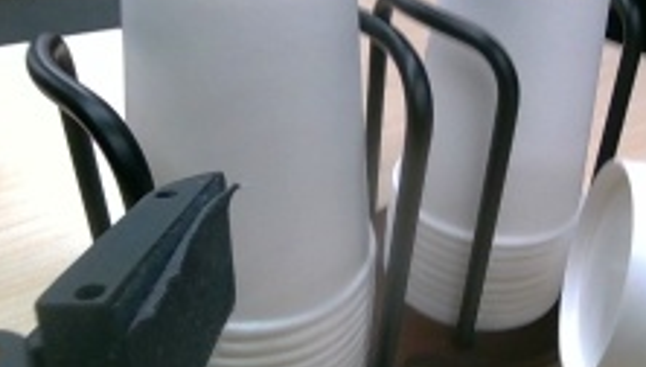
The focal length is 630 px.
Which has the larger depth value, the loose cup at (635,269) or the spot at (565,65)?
The spot at (565,65)
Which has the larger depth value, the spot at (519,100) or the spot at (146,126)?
The spot at (519,100)
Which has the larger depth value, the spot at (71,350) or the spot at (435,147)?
The spot at (435,147)
